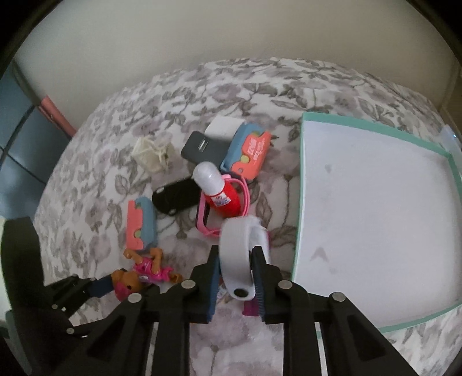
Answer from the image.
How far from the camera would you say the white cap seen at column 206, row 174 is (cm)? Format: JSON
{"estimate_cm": 12.7}
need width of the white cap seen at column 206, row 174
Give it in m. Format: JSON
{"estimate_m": 0.019}
